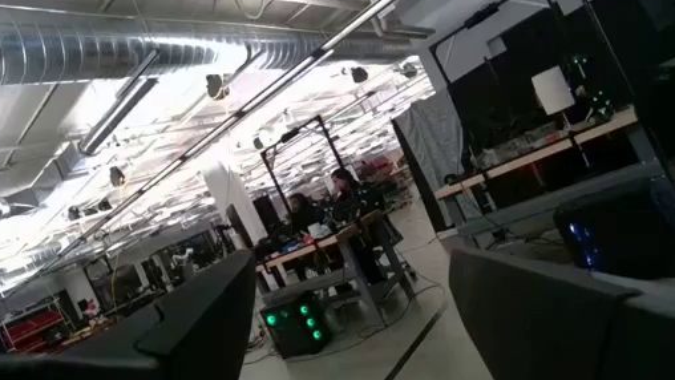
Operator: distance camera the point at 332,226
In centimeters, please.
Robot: Roughly 364.2 centimeters
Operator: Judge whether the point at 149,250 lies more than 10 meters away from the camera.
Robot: No
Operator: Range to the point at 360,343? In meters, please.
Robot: Roughly 3.408 meters
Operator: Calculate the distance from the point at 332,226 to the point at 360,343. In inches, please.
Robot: Roughly 37.8 inches
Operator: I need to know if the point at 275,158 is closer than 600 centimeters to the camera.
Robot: Yes
